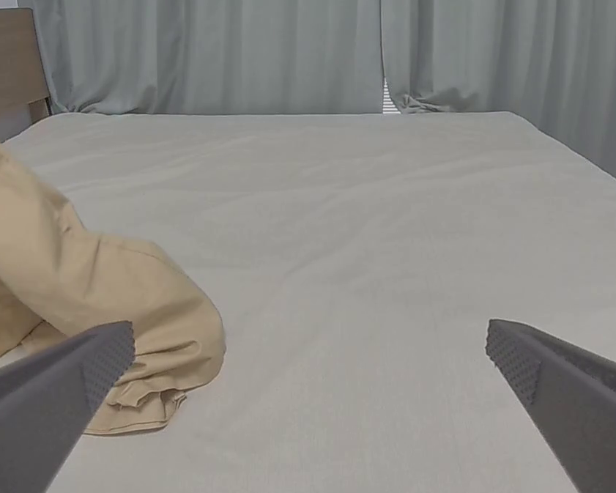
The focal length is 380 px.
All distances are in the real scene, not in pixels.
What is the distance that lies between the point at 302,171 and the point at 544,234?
1.802 feet

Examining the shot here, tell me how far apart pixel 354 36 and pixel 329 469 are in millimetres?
1310

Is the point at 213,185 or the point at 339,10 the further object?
the point at 339,10

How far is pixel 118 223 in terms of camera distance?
0.701 m

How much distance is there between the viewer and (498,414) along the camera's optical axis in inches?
14.52

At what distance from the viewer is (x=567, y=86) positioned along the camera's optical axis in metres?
1.228

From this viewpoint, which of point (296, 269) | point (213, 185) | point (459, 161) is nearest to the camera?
point (296, 269)

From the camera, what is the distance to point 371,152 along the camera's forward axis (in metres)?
1.016

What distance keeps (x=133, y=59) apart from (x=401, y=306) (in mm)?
1384

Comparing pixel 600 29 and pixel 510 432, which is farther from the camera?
pixel 600 29

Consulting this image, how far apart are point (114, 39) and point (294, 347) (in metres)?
1.416

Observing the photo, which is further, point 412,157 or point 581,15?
point 581,15

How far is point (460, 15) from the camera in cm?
113.2

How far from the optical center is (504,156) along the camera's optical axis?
0.962 metres

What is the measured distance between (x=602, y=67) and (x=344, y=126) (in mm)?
1106

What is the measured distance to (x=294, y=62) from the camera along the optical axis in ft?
4.269

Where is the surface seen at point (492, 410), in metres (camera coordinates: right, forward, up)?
(0.186, 0.374, -0.178)

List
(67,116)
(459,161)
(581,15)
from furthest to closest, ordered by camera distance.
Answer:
(67,116), (581,15), (459,161)

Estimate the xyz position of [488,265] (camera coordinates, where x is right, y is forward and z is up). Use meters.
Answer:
(0.281, 0.574, -0.040)

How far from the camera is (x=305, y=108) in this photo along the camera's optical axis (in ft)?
4.618

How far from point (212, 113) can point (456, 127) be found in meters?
0.936

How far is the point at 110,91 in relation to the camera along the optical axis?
1376mm

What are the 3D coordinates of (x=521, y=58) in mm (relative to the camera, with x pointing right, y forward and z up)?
(842, 1220, 680)
